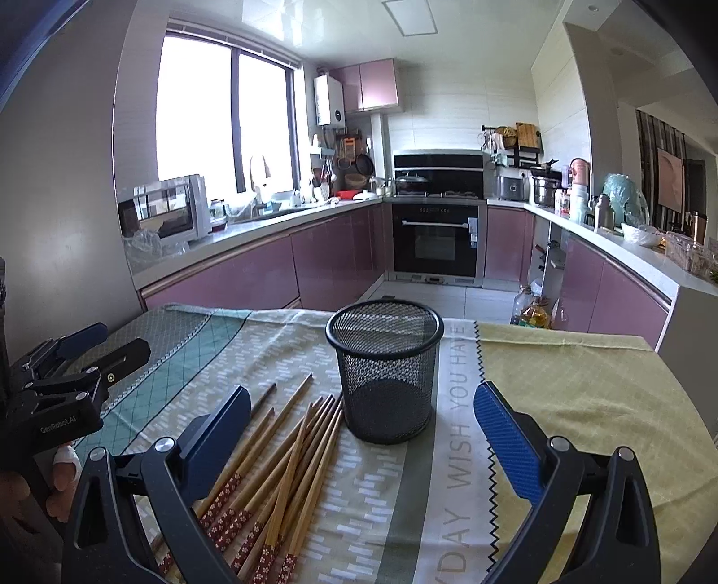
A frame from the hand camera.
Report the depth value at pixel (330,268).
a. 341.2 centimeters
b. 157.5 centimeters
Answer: b.
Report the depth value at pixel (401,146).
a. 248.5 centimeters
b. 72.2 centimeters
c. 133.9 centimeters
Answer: a.
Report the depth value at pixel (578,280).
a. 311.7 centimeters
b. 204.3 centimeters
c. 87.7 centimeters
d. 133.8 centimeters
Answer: c.
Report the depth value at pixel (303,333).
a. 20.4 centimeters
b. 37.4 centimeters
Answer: b.
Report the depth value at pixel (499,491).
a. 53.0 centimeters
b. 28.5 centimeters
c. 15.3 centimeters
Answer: c.
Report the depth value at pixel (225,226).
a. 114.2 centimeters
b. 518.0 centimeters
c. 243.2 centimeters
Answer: a.
